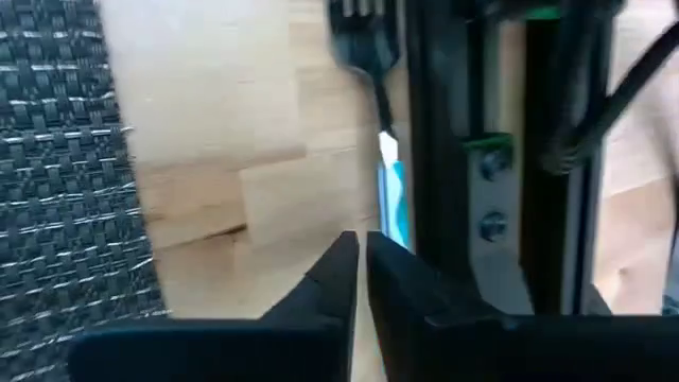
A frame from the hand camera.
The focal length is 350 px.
TCP correction for the black frame tube near (446, 126) ... 0.8 inches right, then 1.5 inches up.
the blue-handled fork near (384, 159) sideways distance from gripper ... 0.2 inches right.
fingers to the blue-handled fork near (384, 159) forward along the tool axis ... 0.6 inches.
wrist cam up-down from the tool axis to the blue-handled fork near (384, 159) ... 1.0 inches up.
